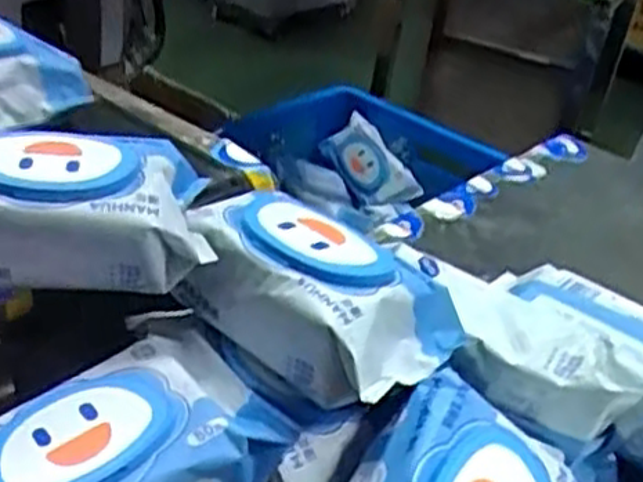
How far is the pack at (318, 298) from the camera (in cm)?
57.0
